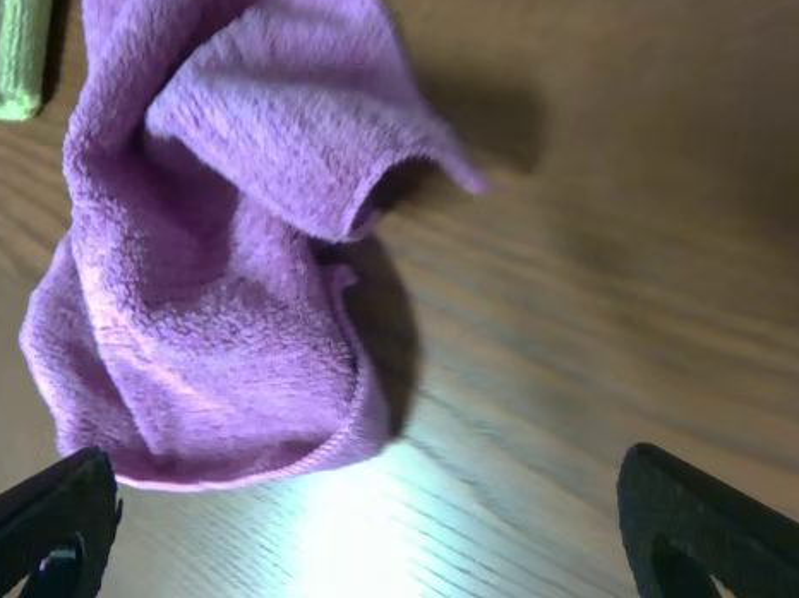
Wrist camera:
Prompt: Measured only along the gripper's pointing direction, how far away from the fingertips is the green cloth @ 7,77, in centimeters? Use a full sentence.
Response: The forward distance from the fingertips along the gripper's axis to the green cloth @ 7,77 is 21.7 centimeters.

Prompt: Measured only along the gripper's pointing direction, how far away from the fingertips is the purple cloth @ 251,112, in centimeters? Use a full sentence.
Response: The forward distance from the fingertips along the gripper's axis to the purple cloth @ 251,112 is 10.1 centimeters.

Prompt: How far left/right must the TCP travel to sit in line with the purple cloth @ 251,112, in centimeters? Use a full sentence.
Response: I need to move sideways to line up with the purple cloth @ 251,112, and the move is 3.3 centimeters to the left.

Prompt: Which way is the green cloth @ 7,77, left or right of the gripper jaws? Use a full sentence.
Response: Relative to the end effector, the green cloth @ 7,77 falls on the left.

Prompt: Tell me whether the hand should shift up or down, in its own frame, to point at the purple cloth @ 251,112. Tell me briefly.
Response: Move up.

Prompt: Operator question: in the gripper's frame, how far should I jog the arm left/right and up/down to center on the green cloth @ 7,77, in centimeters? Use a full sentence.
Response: It's 17.5 centimeters to the left and 5.2 centimeters up in the gripper's frame.

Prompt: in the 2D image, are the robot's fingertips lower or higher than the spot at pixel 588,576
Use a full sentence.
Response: In the 2D image, the robot's fingertips appear higher than the spot at pixel 588,576.

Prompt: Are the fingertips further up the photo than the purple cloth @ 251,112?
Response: No.

